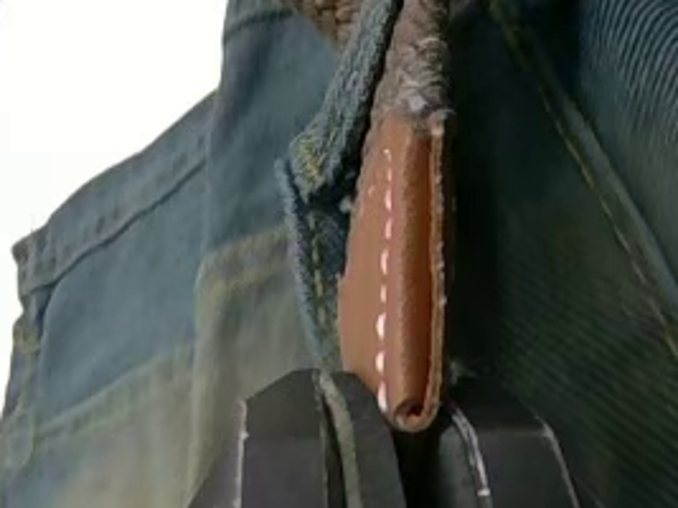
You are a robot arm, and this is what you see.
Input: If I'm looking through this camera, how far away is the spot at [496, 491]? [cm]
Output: 6.9 cm
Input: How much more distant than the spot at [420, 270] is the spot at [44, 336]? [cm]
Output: 27.8 cm
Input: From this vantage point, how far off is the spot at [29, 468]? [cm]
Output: 33.5 cm
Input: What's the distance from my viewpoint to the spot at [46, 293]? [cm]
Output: 37.7 cm
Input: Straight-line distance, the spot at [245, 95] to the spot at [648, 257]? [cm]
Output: 15.2 cm
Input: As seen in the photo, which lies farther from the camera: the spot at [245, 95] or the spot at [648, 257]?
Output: the spot at [245, 95]
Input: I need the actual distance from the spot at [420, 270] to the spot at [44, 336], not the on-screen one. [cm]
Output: 30.3 cm
